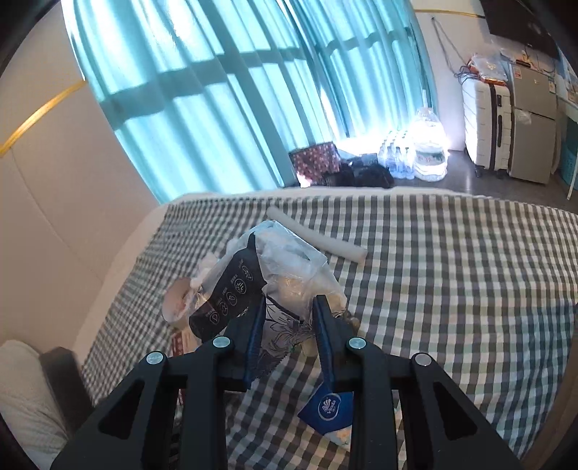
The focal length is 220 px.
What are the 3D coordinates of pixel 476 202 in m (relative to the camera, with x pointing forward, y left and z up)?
(0.210, -0.245, 0.053)

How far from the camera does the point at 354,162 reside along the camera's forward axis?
1430mm

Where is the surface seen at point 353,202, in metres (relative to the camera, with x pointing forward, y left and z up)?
(0.303, -0.092, 0.057)

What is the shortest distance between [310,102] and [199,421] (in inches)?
70.82

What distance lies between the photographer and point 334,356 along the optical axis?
0.235 feet

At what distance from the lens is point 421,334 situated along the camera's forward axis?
17.1 centimetres

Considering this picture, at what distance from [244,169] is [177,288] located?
2.613ft

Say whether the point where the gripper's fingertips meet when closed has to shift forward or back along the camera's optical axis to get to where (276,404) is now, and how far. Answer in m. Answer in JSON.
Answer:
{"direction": "forward", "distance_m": 0.048}

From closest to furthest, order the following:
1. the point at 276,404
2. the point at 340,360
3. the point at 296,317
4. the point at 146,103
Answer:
the point at 340,360 < the point at 296,317 < the point at 276,404 < the point at 146,103

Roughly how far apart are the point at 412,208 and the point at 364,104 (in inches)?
67.45

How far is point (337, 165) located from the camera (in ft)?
4.881

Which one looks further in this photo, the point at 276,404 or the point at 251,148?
the point at 251,148

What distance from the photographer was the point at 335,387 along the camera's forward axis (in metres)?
0.062

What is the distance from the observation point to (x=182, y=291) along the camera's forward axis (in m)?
0.331

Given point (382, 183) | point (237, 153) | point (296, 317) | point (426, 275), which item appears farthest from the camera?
point (382, 183)

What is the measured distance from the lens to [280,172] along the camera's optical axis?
130.6 cm

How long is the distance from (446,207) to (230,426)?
0.360 meters

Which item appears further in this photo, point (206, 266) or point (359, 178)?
point (359, 178)

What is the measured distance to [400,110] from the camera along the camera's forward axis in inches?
54.07

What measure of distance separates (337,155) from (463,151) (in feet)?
3.424

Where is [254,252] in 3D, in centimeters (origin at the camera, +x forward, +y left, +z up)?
(12.6, 1.9, -0.6)

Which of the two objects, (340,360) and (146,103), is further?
(146,103)

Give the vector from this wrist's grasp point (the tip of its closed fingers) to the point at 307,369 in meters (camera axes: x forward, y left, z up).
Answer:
(0.067, -0.018, -0.088)

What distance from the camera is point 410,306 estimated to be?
0.636 feet

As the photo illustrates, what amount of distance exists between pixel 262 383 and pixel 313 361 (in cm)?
5.7

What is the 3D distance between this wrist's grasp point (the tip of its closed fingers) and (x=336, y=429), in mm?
119

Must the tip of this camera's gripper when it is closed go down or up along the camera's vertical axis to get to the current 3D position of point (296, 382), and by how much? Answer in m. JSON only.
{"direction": "down", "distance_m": 0.099}
